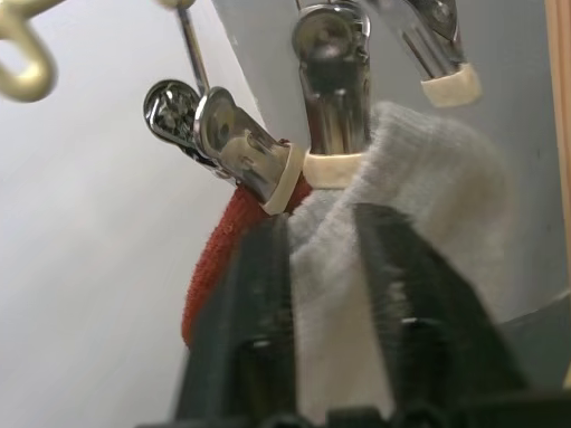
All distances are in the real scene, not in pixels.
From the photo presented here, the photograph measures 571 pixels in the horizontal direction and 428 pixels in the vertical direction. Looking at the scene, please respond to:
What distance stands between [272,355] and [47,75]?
13.8 centimetres

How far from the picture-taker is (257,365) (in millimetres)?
72

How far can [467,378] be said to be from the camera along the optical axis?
0.062 metres

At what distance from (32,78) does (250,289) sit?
12.9 cm

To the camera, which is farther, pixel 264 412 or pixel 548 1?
pixel 548 1

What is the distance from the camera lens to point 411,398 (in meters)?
0.071

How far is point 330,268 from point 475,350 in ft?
0.160

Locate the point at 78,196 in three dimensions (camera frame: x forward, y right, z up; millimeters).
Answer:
(755, -352, 31)

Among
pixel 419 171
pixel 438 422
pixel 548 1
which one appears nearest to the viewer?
pixel 438 422

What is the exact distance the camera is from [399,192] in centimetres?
11.4

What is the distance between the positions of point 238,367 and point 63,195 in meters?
0.762

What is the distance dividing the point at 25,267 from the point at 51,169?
0.533 feet

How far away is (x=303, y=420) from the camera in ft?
0.176

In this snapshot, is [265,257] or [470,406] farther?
[265,257]

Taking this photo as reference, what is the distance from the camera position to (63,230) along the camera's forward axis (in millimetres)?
743

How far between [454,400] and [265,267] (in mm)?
39

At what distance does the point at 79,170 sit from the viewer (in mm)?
752

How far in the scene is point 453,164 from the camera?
0.117 m

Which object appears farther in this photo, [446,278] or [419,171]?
[419,171]

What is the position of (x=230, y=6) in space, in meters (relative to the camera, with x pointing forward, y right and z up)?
(0.794, -0.099, 0.380)

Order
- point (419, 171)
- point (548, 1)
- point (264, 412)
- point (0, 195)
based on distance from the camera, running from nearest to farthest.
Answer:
1. point (264, 412)
2. point (419, 171)
3. point (548, 1)
4. point (0, 195)

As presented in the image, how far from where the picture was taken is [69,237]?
751mm

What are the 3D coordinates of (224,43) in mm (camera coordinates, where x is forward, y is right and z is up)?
(874, -122, 342)
